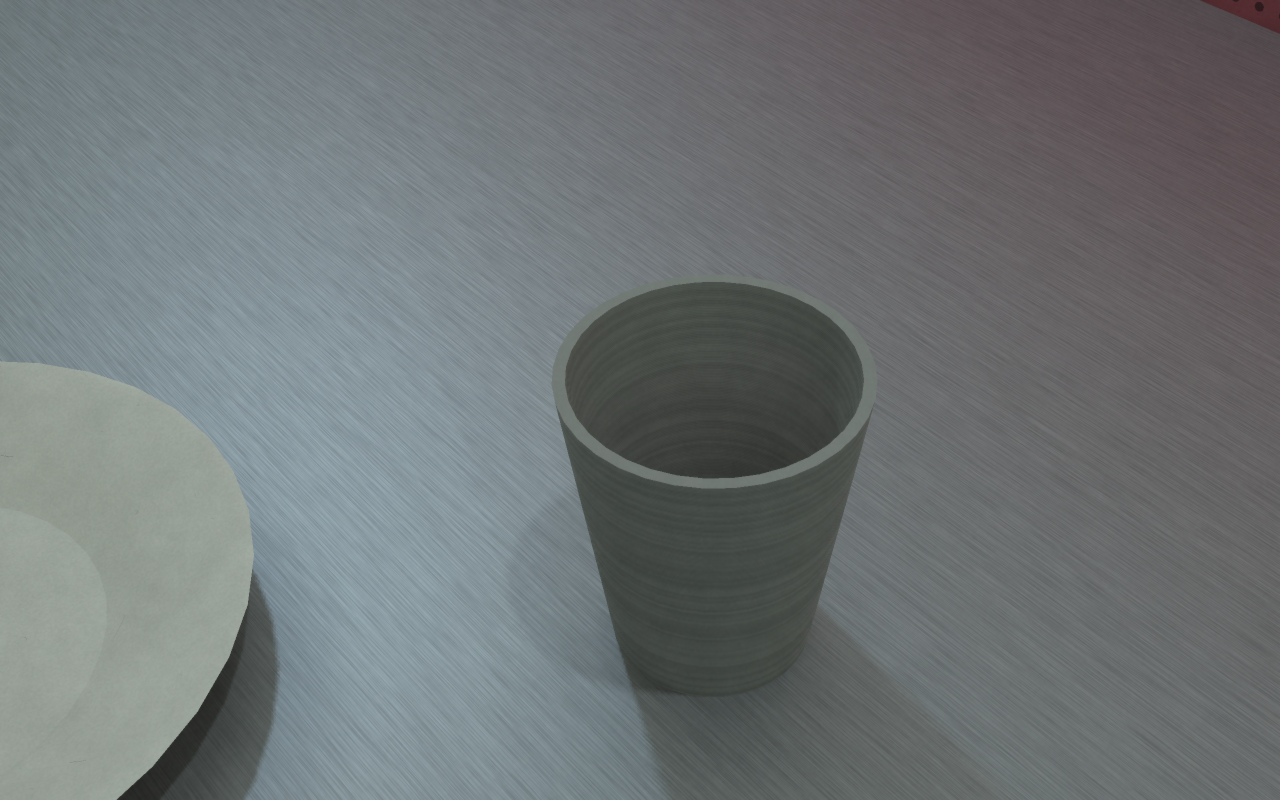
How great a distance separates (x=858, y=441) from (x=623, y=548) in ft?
0.193

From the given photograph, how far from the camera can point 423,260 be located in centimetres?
53.7

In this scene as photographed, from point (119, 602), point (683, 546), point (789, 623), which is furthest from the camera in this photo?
point (119, 602)

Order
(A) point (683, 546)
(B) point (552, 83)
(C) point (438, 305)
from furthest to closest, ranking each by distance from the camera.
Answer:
(B) point (552, 83) > (C) point (438, 305) > (A) point (683, 546)

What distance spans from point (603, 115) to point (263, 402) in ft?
0.615

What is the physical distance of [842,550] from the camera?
435 mm

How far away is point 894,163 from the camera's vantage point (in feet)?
1.882

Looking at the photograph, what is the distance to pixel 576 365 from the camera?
37.3 cm

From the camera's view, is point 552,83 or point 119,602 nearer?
point 119,602

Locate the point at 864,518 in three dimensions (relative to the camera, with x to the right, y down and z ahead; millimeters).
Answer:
(62, 33, 444)

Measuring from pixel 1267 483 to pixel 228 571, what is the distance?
0.936 ft

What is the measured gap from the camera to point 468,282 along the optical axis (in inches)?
20.78

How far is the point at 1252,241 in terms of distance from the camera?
0.534 metres

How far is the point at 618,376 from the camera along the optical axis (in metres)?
0.391

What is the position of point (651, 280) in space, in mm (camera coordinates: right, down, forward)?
(4, -39, 526)

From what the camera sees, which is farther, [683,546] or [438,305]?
[438,305]

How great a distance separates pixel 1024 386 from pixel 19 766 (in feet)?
0.975

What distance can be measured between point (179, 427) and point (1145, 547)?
267mm

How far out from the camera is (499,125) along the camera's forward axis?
59.9 centimetres

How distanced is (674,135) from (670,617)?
0.857 feet

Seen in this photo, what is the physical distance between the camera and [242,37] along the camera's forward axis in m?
0.653

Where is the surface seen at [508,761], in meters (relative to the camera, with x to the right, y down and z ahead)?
(-0.032, 0.087, 0.387)
